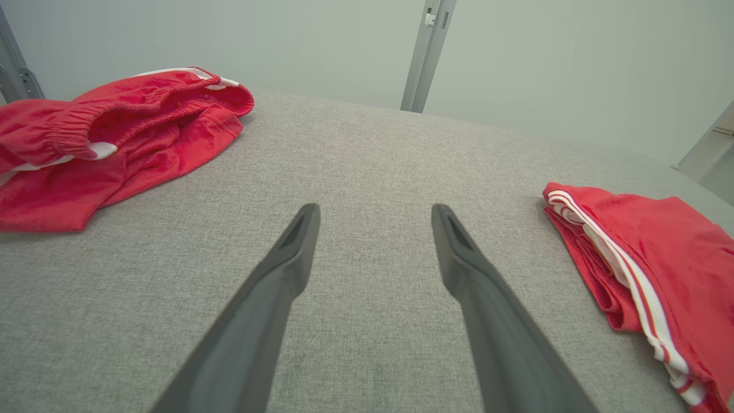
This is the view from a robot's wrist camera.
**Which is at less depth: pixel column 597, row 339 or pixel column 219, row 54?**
pixel column 597, row 339

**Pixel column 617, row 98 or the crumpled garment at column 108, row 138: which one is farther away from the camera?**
pixel column 617, row 98

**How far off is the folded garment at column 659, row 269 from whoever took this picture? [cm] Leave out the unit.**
20.4

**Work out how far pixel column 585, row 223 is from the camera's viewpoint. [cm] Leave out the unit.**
23.3

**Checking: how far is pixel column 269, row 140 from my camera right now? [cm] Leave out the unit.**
29.2

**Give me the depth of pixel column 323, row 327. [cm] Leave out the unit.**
16.5

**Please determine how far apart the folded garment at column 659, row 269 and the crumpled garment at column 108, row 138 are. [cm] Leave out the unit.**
41.6

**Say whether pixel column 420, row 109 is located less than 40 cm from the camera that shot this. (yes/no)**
No.

